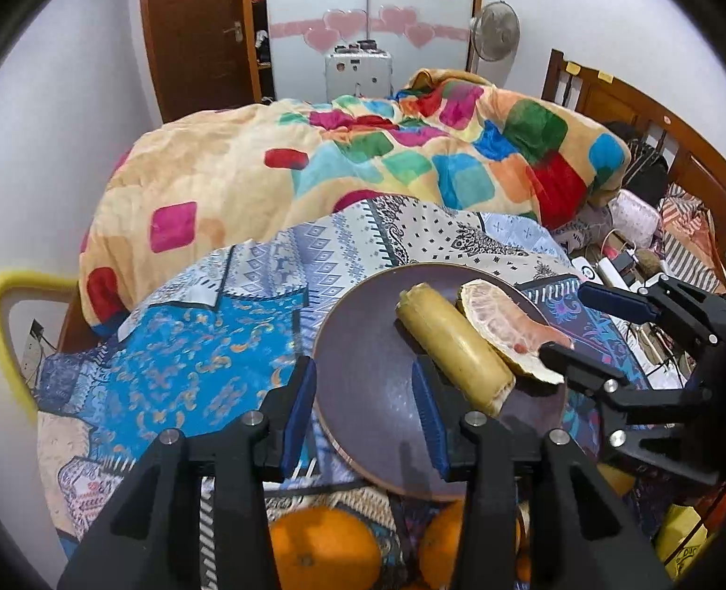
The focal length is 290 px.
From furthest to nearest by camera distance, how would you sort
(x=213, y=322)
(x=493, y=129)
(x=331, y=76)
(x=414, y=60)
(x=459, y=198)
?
(x=414, y=60), (x=331, y=76), (x=493, y=129), (x=459, y=198), (x=213, y=322)

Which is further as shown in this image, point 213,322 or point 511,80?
point 511,80

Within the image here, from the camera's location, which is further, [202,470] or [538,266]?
[538,266]

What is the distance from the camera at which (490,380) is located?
16.4cm

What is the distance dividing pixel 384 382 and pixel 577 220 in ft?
2.040

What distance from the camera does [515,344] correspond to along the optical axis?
18.8 cm

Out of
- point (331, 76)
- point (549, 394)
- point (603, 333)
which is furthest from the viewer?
point (331, 76)

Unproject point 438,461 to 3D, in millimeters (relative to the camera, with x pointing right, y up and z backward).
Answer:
(20, -45, -66)

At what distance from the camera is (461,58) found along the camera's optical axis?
1423 mm

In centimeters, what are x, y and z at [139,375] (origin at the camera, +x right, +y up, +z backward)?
(-20.9, -7.7, -20.2)

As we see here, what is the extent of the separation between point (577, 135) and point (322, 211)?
54.3cm

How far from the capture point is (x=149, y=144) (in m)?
0.446

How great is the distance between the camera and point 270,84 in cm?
141.3

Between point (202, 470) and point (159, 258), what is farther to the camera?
point (159, 258)

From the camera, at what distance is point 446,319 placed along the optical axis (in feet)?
0.644

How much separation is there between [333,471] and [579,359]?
0.162 meters

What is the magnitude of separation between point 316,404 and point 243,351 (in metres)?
0.083

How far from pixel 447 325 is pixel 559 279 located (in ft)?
0.562

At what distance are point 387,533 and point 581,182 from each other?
633 mm

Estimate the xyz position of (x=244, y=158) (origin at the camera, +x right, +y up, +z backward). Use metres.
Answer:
(-0.221, 0.251, -0.459)

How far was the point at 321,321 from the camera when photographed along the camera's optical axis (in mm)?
220

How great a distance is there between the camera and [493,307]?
21.4cm

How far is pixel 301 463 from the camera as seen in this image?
0.170 m
